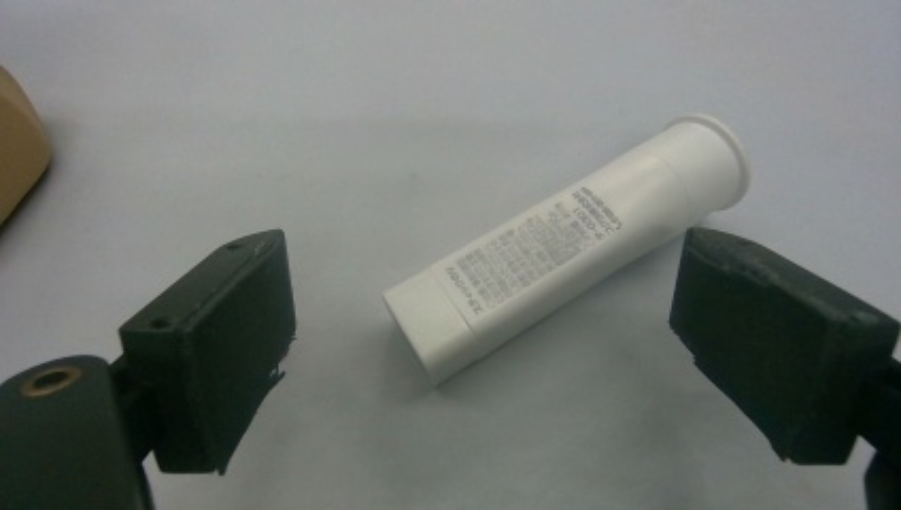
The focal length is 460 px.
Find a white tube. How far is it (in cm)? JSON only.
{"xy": [502, 281], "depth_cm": 9.5}
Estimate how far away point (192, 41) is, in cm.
16.0
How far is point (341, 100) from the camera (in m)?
0.15
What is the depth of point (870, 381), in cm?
6.2
